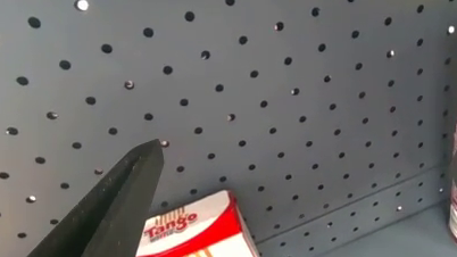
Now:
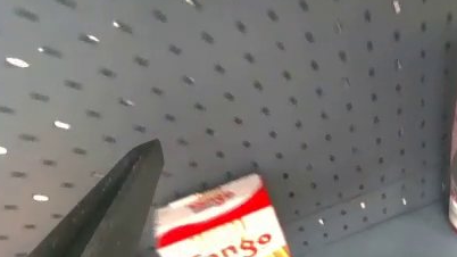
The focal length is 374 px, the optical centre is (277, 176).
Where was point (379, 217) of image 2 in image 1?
[371, 226]
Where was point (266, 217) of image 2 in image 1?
[236, 244]
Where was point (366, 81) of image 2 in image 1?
[352, 76]
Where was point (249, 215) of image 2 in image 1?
[215, 244]
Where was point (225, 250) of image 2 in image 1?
out of view
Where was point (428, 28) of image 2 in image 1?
[425, 11]
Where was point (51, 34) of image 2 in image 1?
out of view
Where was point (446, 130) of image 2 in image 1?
[447, 128]
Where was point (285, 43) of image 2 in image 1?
[250, 35]
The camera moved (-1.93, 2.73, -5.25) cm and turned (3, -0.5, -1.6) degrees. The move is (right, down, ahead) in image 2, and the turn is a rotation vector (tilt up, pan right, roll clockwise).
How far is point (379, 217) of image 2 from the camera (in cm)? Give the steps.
In image 1: (371, 226)
Lens distortion: small
Without the rotation = (371, 226) rotated by (-3, 0.5, 1.6) degrees = (374, 249)
Parallax in y = 249 - 217 = 32 px
Pixels from centre = 249 - 176 = 73 px
Depth = (focal length · move down - pixels from centre · move ahead) / parallax = (374 · 2.73 - 73 · (-5.25)) / 32 = (1021.02 - (-383.25)) / 32 = 1404.27 / 32 = 43.9 cm
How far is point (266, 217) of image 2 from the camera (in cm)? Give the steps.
In image 1: (236, 244)
Lens distortion: small
Without the rotation = (236, 244) rotated by (-3, 0.5, 1.6) degrees = (237, 263)
Parallax in y = 263 - 217 = 46 px
Pixels from centre = 263 - 176 = 87 px
Depth = (focal length · move down - pixels from centre · move ahead) / parallax = (374 · 2.73 - 87 · (-5.25)) / 46 = (1021.02 - (-456.75)) / 46 = 1477.77 / 46 = 32.1 cm
